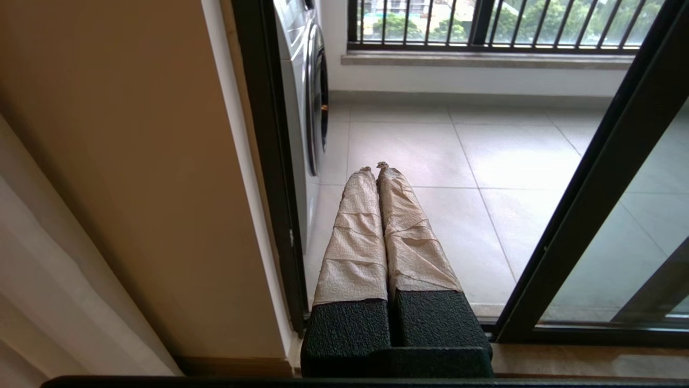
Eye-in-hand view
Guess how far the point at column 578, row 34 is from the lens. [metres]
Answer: 2.433
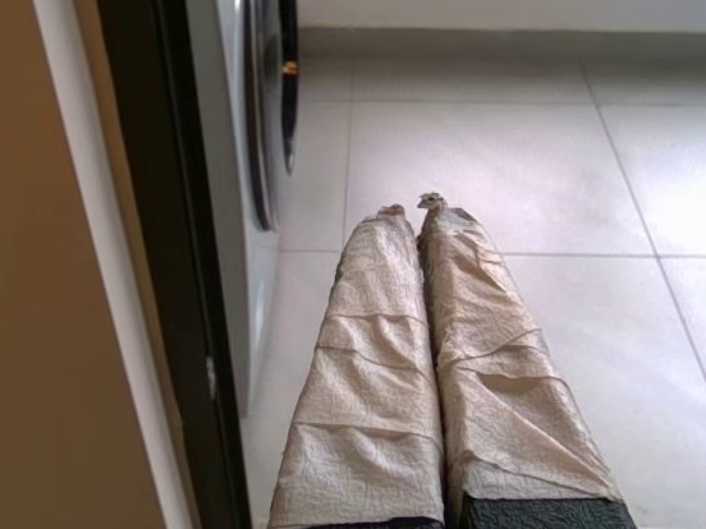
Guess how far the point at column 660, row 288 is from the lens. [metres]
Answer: 1.598
